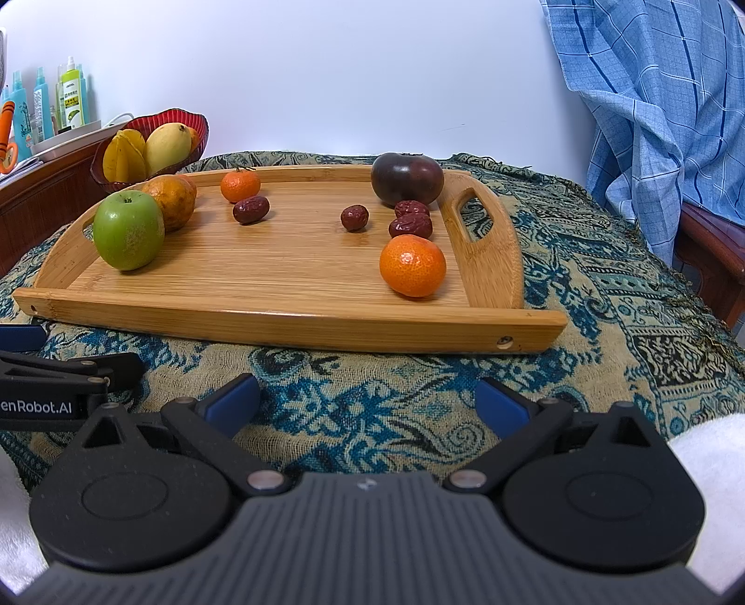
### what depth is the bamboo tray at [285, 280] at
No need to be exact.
0.21 m.

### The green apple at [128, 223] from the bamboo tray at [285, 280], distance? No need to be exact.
0.12 m.

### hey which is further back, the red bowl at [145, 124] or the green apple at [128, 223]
The red bowl.

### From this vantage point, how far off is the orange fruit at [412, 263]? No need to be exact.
0.18 m.

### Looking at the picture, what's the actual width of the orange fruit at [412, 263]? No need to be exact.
0.04 m.

